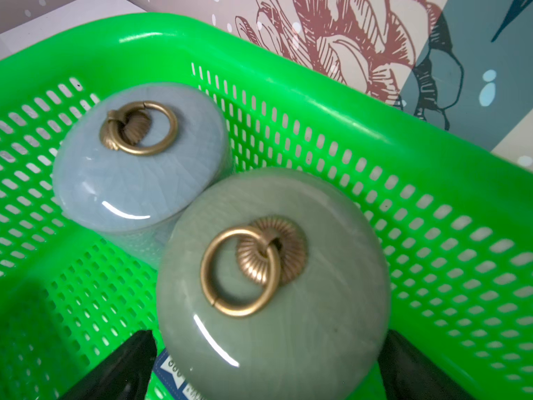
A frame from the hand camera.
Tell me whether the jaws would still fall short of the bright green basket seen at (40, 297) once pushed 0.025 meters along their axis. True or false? True
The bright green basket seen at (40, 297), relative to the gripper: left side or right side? Left
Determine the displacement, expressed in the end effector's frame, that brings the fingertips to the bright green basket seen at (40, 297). Left: 15.4 centimeters, down: 3.5 centimeters, forward: 5.4 centimeters
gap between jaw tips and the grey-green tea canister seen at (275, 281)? 4.7 centimeters
